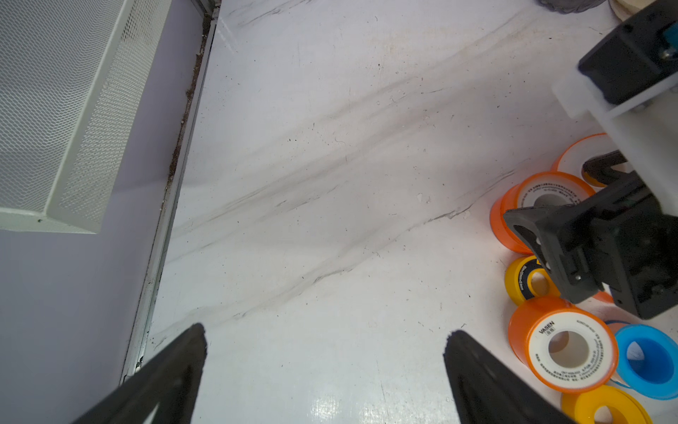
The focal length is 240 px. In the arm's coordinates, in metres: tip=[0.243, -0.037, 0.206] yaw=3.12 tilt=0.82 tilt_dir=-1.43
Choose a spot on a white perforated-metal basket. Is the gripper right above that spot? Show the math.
White perforated-metal basket: at (55, 110)
Where the gripper would land: (361, 314)
Error right in the image ≈ -0.186 m
Error up in the image ≈ 0.126 m
Image right, in the arm's axes = (cos(yaw), sin(yaw)) = (cos(3.12), sin(3.12)) = (-1.000, 0.022)
Image up, in the arm's axes = (-sin(yaw), cos(yaw)) = (-0.022, -1.000)
Move = error right · image right + error up · image up = -0.186 · (-1.000, 0.022) + 0.126 · (-0.022, -1.000) = (0.183, -0.130) m
Target = tip + move = (0.243, -0.037) + (0.183, -0.130) = (0.426, -0.167) m
Distance to move = √(0.183² + (-0.130)²) = 0.224 m
Lined up (within 0.02 m)? 0.224 ≥ 0.02, so no
